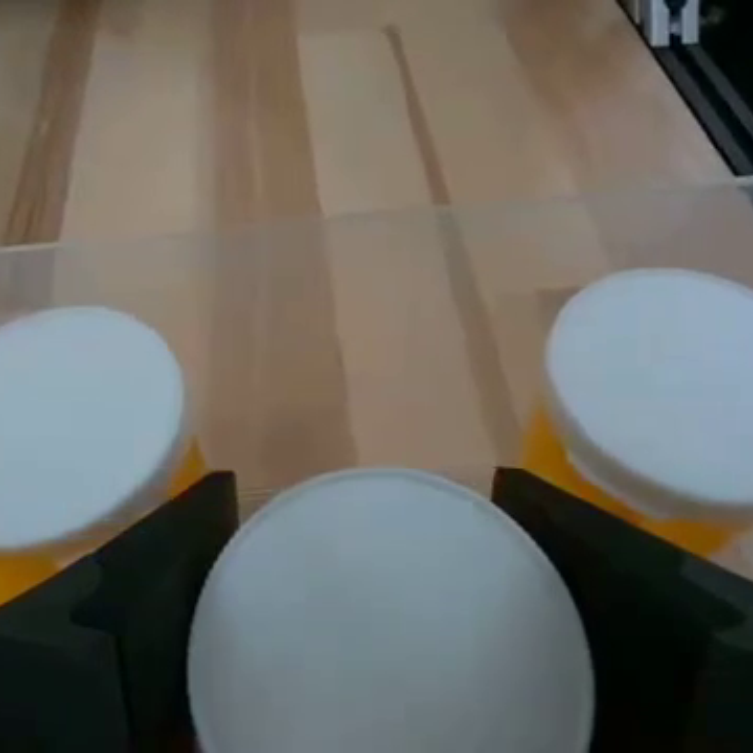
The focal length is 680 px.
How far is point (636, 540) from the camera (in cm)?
7.6
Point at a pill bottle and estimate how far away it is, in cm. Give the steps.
Pixel: (392, 607)
Endpoints: (195, 610), (578, 610)
Size in the image = 578 - 195 = 383 px
Physical size ~ 4.0 cm
Depth = focal length * physical size / size in the image = 680 * 4.0 / 383 = 7.1 cm
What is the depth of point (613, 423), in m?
0.092
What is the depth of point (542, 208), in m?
0.227
